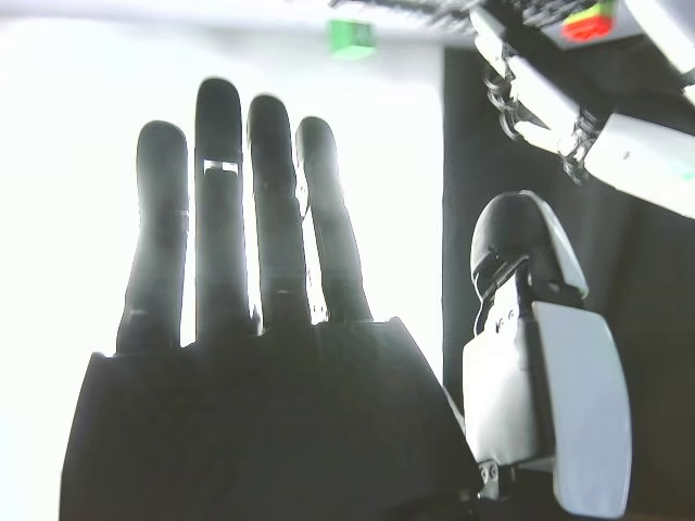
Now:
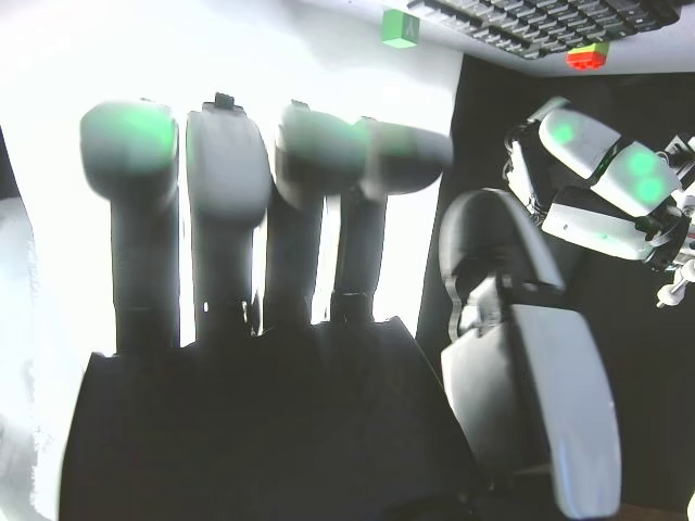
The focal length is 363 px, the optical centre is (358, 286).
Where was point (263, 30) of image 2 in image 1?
[192, 68]
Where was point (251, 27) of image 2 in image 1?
[177, 68]
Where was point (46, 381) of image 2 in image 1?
[13, 499]
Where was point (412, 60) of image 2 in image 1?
[381, 64]
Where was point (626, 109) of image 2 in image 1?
[647, 74]
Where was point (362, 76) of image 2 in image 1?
[321, 96]
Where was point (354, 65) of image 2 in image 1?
[310, 86]
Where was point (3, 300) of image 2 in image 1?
out of view
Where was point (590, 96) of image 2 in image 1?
[601, 66]
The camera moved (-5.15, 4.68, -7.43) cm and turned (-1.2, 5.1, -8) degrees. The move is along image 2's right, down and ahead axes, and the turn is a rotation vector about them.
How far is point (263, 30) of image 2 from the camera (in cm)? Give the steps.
Same point in image 1: (192, 68)
Lens distortion: small
Without the rotation = (192, 68) rotated by (1.2, -5.1, 8) degrees = (184, 23)
Parallax in x = 184 − 263 = -79 px
Pixels from centre = 184 − 358 = -174 px
Depth = (focal length × move right − pixels from centre × move ahead) / parallax = (363 × (-5.15) − (-174) × (-7.43)) / (-79) = (-1869.45 − 1292.82) / (-79) = -3162.27 / (-79) = 40.0 cm
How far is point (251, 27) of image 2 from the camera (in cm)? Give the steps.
Same point in image 1: (177, 68)
Lens distortion: small
Without the rotation = (177, 68) rotated by (1.2, -5.1, 8) degrees = (167, 20)
Parallax in x = 167 − 251 = -84 px
Pixels from centre = 167 − 358 = -191 px
Depth = (focal length × move right − pixels from centre × move ahead) / parallax = (363 × (-5.15) − (-191) × (-7.43)) / (-84) = (-1869.45 − 1419.13) / (-84) = -3288.58 / (-84) = 39.1 cm
